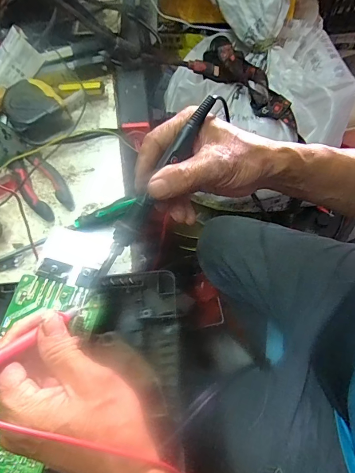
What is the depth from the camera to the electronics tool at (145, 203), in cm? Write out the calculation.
Edges: (226, 104), (92, 282)
Physical size across the line of sight ≈ 20.3 cm
Size in pixels = √((226 − 92)² + (282 − 104)²) = 223 px
Focal length ≈ 350 px
Distance from the camera = focal length × physical size / size in pixels = 350 × 20.3 / 223 = 31.9 cm
